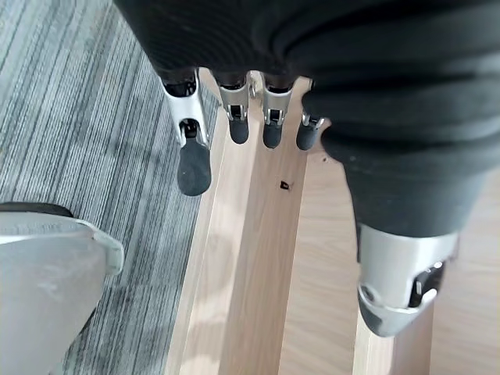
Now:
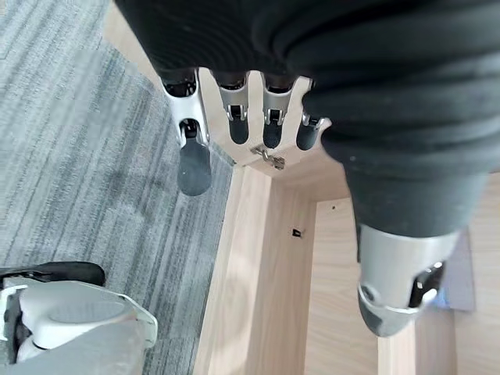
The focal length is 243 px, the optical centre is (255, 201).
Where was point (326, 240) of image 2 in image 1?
[314, 192]
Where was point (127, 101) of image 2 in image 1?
[89, 19]
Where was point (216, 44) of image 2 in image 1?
on the gripper
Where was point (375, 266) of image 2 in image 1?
on the gripper
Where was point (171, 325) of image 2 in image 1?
[152, 272]
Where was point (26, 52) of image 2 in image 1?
out of view
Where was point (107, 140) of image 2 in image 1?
[66, 64]
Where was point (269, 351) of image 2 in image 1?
[252, 298]
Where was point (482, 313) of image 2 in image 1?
[466, 261]
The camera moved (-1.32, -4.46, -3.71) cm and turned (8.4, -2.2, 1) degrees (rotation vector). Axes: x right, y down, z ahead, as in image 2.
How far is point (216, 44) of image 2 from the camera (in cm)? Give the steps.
Same point in image 1: it moves with the camera, so can't triangulate
Depth by eye ≈ 7.0 cm
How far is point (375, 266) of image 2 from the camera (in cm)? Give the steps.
Same point in image 1: it moves with the camera, so can't triangulate
Depth by eye ≈ 7.4 cm
